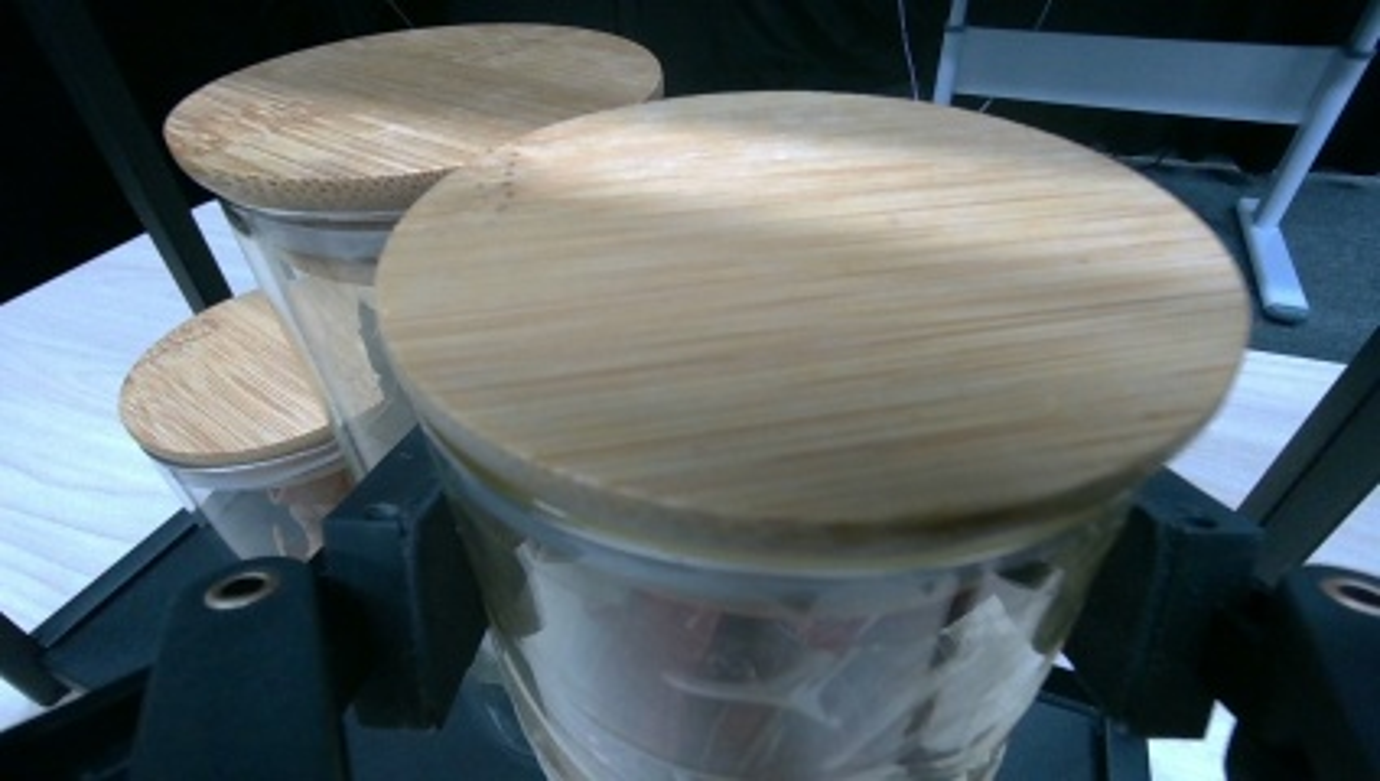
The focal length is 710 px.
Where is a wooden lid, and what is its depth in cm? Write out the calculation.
Pixel: (799, 327)
Edge pixels: (385, 328), (1248, 328)
Size in pixels = 1248 - 385 = 863 px
Actual size ≈ 6.5 cm
Depth = focal length · actual size / size in pixels = 710 · 6.5 / 863 = 5.3 cm
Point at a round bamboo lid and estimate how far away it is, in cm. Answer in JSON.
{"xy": [222, 408], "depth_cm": 14.7}
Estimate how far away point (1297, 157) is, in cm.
148.7
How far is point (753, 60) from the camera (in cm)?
205.7
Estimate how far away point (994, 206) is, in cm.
6.7
